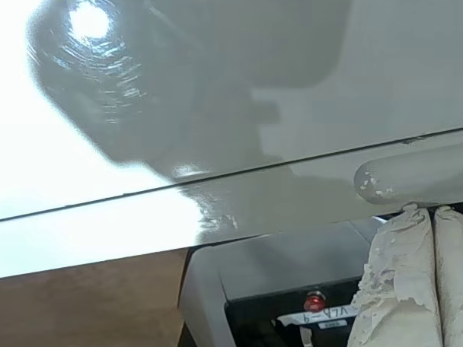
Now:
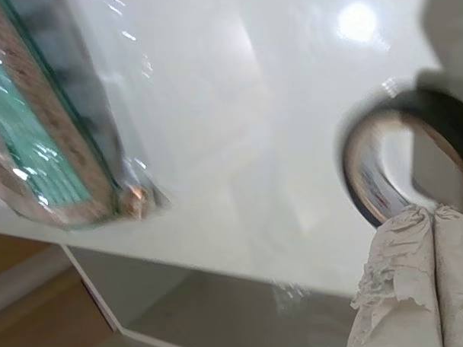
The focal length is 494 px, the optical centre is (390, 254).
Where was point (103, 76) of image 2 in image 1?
out of view
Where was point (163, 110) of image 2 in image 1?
out of view
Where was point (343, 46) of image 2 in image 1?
out of view
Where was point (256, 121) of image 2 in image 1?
out of view
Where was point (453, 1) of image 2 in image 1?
out of view
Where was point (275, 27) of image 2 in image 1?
out of view
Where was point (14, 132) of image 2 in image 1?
out of view
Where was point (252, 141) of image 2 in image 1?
out of view
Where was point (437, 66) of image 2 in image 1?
out of view
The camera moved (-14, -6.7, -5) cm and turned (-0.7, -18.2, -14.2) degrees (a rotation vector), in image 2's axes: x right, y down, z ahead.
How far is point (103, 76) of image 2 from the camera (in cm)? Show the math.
Same point in image 1: out of view, so can't triangulate
Estimated depth ≈ 27.6 cm
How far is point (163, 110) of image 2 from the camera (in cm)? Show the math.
Same point in image 1: out of view, so can't triangulate
Estimated depth ≈ 26.5 cm
